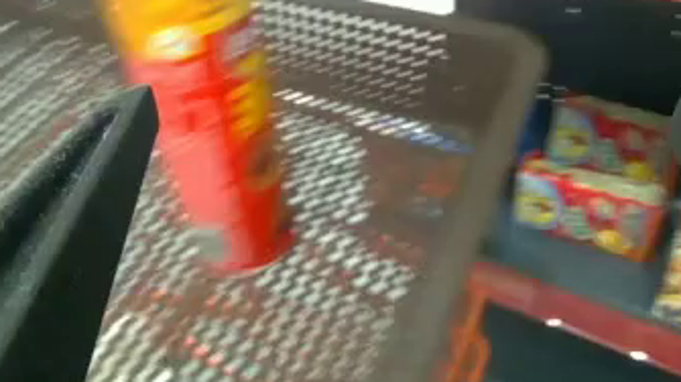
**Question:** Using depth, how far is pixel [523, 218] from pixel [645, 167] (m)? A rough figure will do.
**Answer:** about 0.15 m

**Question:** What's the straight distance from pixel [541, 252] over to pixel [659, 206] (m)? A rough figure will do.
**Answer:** about 0.14 m

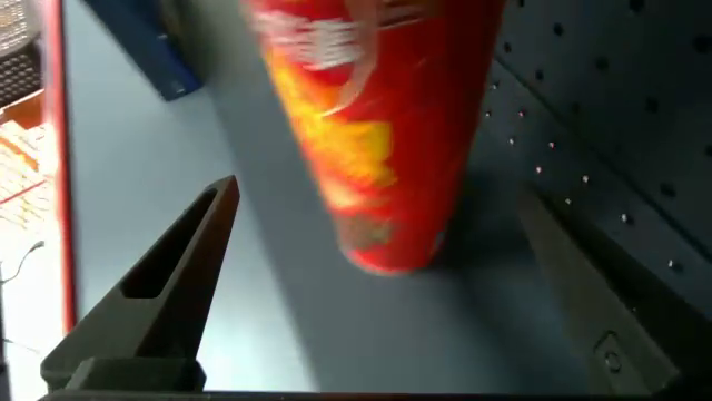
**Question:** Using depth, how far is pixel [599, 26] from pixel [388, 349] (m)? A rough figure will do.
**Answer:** about 0.18 m

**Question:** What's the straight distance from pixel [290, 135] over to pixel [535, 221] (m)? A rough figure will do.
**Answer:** about 0.23 m

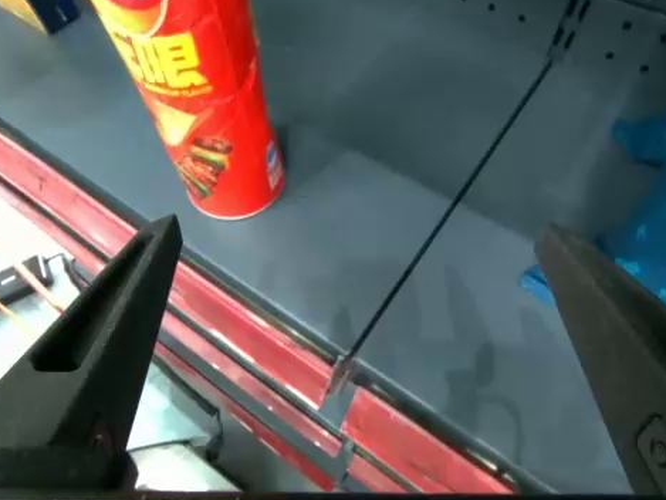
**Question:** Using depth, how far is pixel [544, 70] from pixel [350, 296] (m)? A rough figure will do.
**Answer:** about 0.23 m

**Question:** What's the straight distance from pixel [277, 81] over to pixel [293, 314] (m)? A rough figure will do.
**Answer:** about 0.20 m

